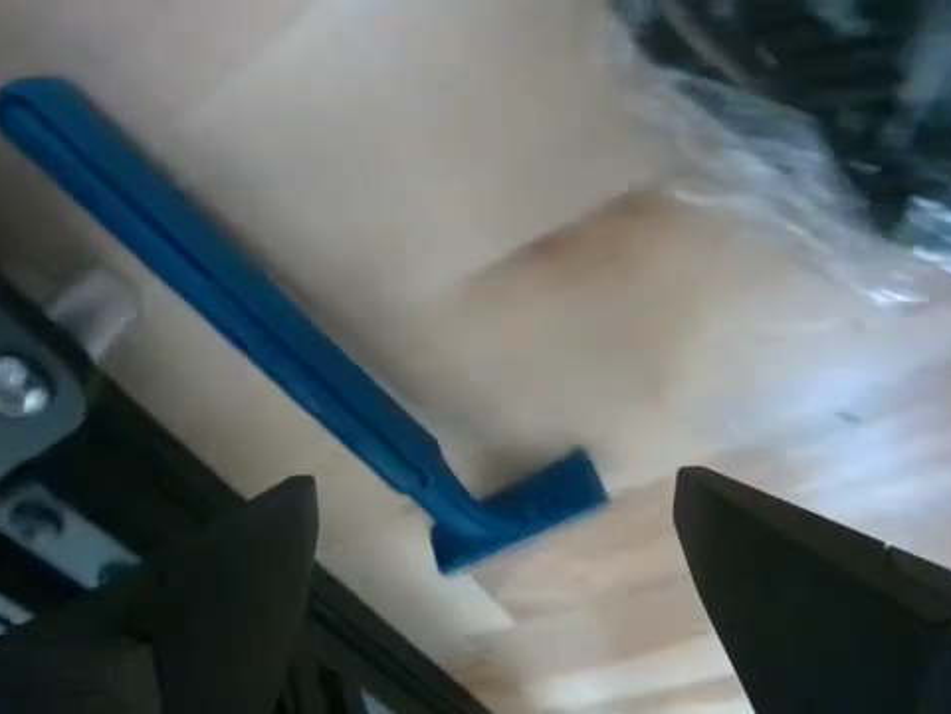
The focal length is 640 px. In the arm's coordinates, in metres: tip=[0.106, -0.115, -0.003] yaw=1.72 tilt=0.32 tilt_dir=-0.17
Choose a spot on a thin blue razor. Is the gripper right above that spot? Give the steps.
Thin blue razor: pixel (270, 357)
Where the gripper would land: (505, 397)
Error right in the image ≈ -0.040 m
Error up in the image ≈ 0.016 m
Image right, in the arm's axes = (cos(yaw), sin(yaw)) = (cos(1.72), sin(1.72)) = (-0.149, 0.989)
Image up, in the arm's axes = (-sin(yaw), cos(yaw)) = (-0.989, -0.149)
Move = error right * image right + error up * image up = -0.040 * (-0.149, 0.989) + 0.016 * (-0.989, -0.149) = (-0.010, -0.042) m
Goal = tip + move = (0.106, -0.115) + (-0.010, -0.042) = (0.096, -0.157) m
Distance to move = sqrt((-0.010)^2 + (-0.042)^2) = 0.043 m
Lined up (within 0.02 m)? 0.043 >= 0.02, so no
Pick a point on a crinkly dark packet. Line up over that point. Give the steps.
Crinkly dark packet: pixel (835, 119)
Where the gripper would land: (505, 397)
Error right in the image ≈ 0.039 m
Error up in the image ≈ 0.057 m
Image right, in the arm's axes = (cos(yaw), sin(yaw)) = (cos(1.72), sin(1.72)) = (-0.149, 0.989)
Image up, in the arm's axes = (-sin(yaw), cos(yaw)) = (-0.989, -0.149)
Move = error right * image right + error up * image up = 0.039 * (-0.149, 0.989) + 0.057 * (-0.989, -0.149) = (-0.062, 0.030) m
Goal = tip + move = (0.106, -0.115) + (-0.062, 0.030) = (0.044, -0.085) m
Distance to move = sqrt((-0.062)^2 + 0.030^2) = 0.069 m
Already lined up (within 0.02 m)? 0.069 >= 0.02, so no
